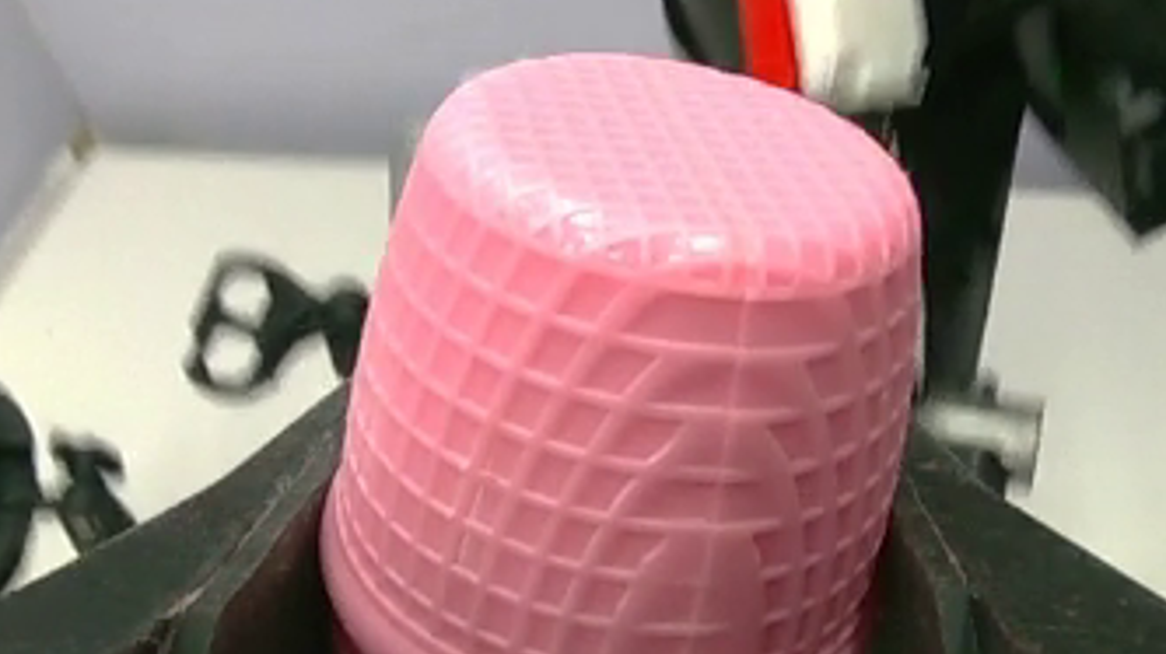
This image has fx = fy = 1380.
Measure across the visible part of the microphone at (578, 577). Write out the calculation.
Physical size: about 4.3 cm
Edge pixels: (322, 523), (864, 637)
Size in the image = sqrt((864 - 322)^2 + (637 - 523)^2) = 554 px
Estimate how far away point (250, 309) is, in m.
0.554
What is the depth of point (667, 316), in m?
0.088
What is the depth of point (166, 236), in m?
0.848
